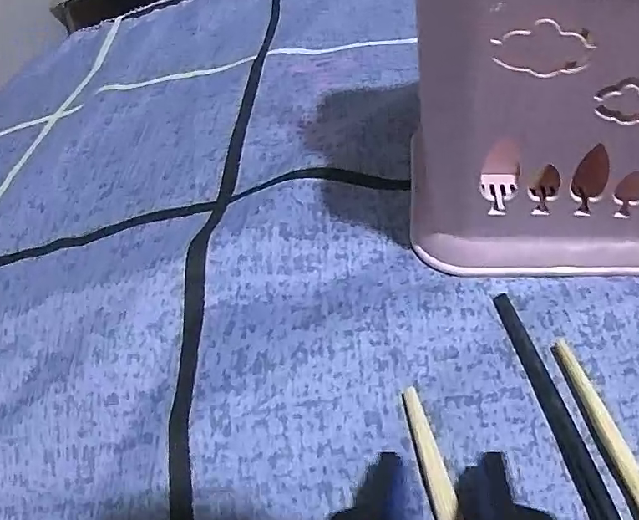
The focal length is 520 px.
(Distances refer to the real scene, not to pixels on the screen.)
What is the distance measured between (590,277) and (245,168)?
14.7 cm

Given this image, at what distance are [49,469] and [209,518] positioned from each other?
0.06 m

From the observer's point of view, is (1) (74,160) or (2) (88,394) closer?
(2) (88,394)

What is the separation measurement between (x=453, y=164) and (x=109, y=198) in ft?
0.54

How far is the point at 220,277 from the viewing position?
0.563ft

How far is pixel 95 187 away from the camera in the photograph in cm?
24.0

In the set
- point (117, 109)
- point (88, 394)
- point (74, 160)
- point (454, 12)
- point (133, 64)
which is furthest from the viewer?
point (133, 64)

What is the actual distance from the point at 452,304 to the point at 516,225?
3.3 cm

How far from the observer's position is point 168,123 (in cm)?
27.1

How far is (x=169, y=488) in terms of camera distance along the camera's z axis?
125mm

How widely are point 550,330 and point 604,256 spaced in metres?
0.04

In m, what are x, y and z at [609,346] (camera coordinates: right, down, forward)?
(0.085, 0.024, 0.132)

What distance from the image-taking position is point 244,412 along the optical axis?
13.7 centimetres

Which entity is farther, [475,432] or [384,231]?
[384,231]

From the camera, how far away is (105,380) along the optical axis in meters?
0.15

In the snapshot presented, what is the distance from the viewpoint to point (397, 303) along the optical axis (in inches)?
6.14

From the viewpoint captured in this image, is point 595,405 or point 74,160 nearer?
point 595,405

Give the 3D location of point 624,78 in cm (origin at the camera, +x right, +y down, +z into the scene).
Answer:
(7.5, -5.0, 11.0)

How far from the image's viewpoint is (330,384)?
0.14 m

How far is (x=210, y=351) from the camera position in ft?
0.50

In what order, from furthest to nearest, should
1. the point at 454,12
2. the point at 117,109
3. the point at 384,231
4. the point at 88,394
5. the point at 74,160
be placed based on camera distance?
1. the point at 117,109
2. the point at 74,160
3. the point at 384,231
4. the point at 88,394
5. the point at 454,12

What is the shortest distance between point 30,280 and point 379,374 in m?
0.16

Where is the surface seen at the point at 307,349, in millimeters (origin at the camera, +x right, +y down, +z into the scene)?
(-4, 25, 148)
